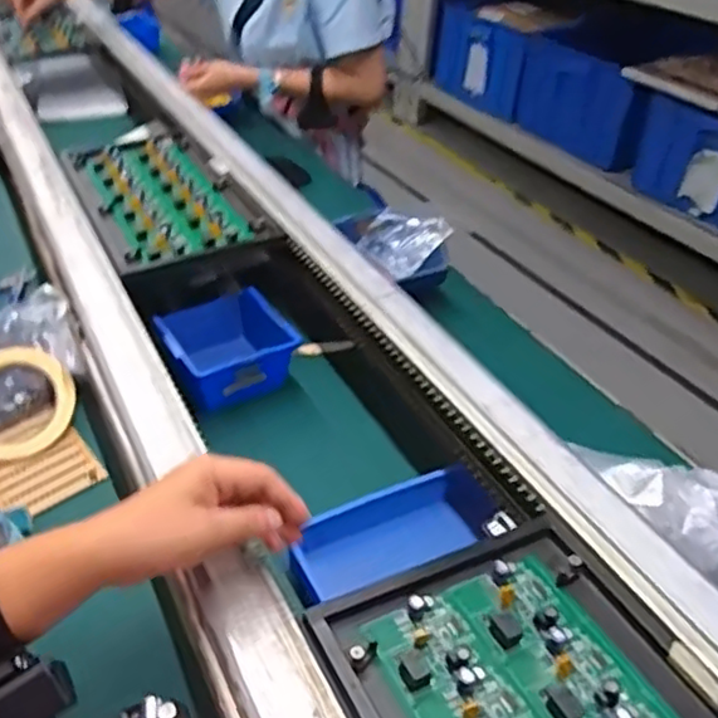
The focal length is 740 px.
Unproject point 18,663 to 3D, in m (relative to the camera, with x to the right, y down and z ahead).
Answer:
(-0.188, 0.167, 0.391)

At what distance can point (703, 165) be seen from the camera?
7.564 feet

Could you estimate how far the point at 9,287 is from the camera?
0.816 m

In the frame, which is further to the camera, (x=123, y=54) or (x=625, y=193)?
(x=625, y=193)

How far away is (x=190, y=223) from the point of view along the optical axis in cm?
85.2

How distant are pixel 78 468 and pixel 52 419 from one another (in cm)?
6.2

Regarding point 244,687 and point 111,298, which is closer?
point 244,687

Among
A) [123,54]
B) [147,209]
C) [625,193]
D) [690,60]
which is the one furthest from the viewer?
[625,193]

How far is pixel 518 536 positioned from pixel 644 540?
0.279ft

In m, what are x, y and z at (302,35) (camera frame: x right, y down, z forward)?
(-0.106, -0.575, 1.299)

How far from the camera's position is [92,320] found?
0.675 m

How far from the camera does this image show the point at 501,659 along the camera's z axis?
1.524ft

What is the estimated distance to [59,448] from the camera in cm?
62.9

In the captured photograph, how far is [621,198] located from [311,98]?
1.649 m

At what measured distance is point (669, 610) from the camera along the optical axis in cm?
51.5

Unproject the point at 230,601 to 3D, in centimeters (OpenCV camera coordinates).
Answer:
(-8.1, 14.7, 45.3)

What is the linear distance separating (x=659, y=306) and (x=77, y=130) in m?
1.919

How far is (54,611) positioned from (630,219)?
2.565 metres

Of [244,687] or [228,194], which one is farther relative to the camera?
[228,194]

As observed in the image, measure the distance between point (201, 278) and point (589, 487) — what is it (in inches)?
22.06

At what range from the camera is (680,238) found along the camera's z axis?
2.433 metres

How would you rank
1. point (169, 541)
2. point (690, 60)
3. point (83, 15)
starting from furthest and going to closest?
point (690, 60), point (83, 15), point (169, 541)

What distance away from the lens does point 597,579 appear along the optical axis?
0.516m
